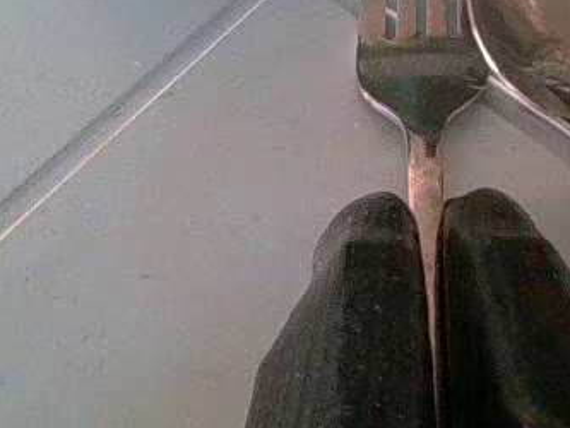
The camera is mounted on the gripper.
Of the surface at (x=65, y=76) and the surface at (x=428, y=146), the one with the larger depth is the surface at (x=65, y=76).
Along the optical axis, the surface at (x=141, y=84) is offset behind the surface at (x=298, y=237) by 0.022 metres.
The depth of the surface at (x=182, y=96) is 0.124 metres.
